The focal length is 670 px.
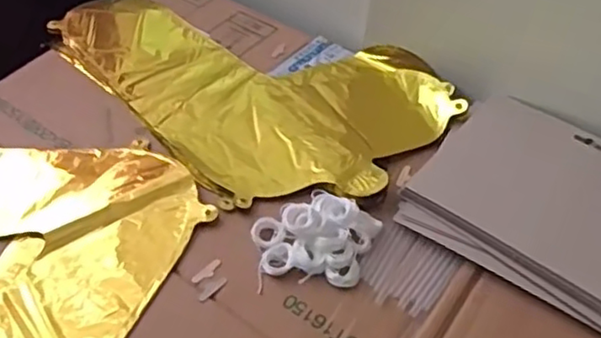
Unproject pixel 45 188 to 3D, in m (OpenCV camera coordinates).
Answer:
(-0.220, 0.017, 0.560)

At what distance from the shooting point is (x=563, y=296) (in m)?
0.513

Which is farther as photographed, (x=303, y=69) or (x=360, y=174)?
(x=303, y=69)

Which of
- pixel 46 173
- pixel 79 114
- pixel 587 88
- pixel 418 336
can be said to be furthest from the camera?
pixel 587 88

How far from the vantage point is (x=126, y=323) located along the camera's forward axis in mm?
480

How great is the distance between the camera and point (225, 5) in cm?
77.5

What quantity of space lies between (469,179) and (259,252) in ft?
0.634

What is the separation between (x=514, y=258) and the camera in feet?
1.739

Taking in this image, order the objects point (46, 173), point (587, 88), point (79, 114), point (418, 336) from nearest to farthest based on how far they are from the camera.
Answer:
point (418, 336) → point (46, 173) → point (79, 114) → point (587, 88)

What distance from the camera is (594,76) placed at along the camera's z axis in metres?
0.689

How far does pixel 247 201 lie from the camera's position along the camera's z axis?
55.9 cm

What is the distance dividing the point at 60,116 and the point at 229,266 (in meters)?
0.237

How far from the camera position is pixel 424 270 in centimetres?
52.9

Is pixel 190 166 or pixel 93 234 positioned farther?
pixel 190 166

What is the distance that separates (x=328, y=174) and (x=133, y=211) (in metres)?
0.169

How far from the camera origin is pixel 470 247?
1.765 feet

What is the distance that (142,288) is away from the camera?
0.498 m

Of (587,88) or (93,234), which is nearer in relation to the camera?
(93,234)

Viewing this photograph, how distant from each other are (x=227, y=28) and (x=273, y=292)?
35.5cm

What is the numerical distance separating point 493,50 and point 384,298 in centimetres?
31.6

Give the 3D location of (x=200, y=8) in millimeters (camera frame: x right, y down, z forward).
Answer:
(-118, -188, 772)

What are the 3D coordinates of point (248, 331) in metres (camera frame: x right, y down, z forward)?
(-0.038, 0.117, 0.484)

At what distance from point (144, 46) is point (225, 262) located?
0.294 metres
